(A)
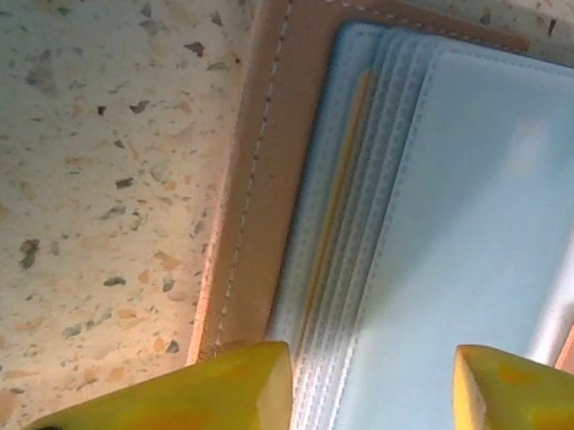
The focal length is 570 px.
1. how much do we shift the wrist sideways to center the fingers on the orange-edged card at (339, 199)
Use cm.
left by 0.5
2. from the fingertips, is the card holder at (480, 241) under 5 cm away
yes
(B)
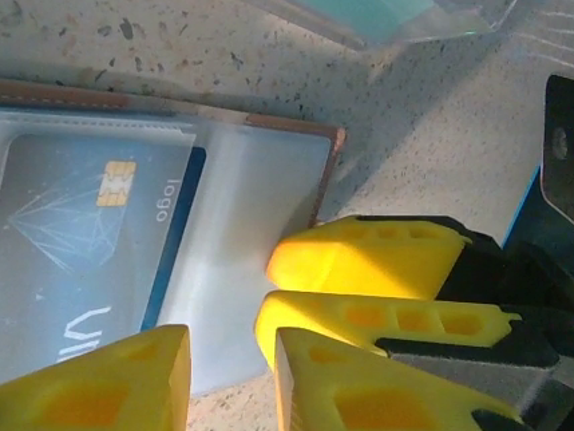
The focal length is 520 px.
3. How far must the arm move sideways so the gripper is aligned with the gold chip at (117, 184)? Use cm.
left by 2.6
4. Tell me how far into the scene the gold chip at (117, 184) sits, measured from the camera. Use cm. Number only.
11.7
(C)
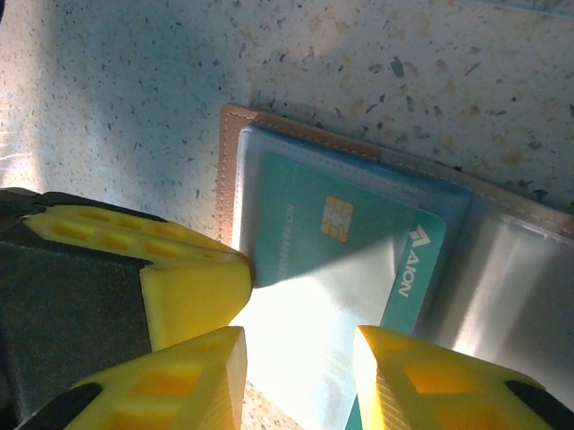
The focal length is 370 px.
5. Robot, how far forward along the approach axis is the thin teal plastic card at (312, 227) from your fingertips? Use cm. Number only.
2.2
